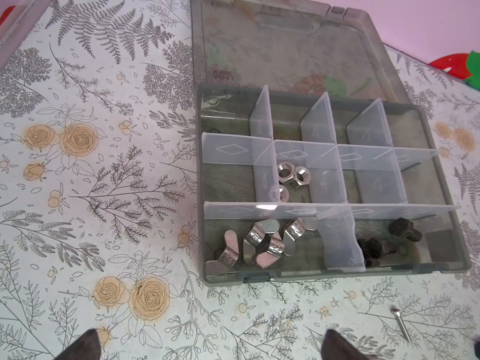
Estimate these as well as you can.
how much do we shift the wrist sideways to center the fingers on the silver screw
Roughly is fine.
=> Right 21 centimetres
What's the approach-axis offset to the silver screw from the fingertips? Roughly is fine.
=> 12 centimetres
